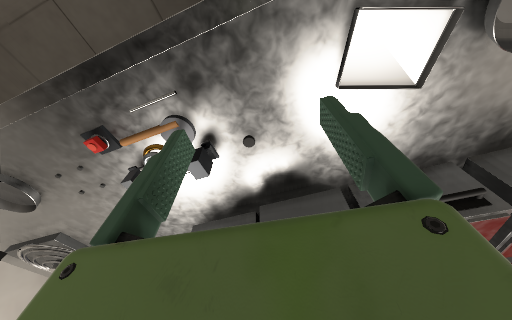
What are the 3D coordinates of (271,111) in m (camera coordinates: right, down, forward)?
(0.066, -0.207, 0.777)

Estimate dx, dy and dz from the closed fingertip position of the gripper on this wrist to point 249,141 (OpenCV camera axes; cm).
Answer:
(-2.6, -5.7, 67.2)

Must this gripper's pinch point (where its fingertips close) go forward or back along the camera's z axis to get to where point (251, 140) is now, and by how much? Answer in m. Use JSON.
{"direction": "forward", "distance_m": 0.669}

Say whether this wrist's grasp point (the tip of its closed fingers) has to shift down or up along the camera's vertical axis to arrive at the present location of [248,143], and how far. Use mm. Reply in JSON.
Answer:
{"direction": "up", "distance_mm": 48}

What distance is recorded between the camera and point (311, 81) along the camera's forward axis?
27.65 inches

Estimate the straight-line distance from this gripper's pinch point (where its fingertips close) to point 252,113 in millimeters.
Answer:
661

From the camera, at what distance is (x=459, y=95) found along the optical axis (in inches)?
29.19

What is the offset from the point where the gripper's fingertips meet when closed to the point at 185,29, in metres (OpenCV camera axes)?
(-0.216, -0.379, 0.421)

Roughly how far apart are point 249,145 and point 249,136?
43mm

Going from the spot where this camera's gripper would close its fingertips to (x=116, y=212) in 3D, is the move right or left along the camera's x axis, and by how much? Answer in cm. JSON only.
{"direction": "left", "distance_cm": 6.1}

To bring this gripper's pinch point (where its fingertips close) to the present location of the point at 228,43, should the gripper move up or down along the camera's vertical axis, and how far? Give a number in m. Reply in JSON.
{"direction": "up", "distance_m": 0.373}

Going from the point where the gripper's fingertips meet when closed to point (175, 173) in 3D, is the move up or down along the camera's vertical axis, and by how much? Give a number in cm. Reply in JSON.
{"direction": "down", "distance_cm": 3.5}

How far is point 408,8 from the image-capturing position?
564mm

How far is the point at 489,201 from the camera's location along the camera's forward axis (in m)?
0.769

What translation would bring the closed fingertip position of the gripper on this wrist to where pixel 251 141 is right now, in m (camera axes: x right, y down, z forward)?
(-0.017, -0.057, 0.672)

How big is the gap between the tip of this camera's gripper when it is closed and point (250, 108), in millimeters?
653

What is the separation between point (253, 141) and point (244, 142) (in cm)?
4.1

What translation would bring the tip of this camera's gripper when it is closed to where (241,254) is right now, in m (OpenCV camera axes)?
(0.000, 0.049, -0.100)

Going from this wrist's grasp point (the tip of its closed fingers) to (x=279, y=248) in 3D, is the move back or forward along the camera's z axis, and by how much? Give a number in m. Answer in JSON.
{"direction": "back", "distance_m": 0.101}

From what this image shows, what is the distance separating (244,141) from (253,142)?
41 mm
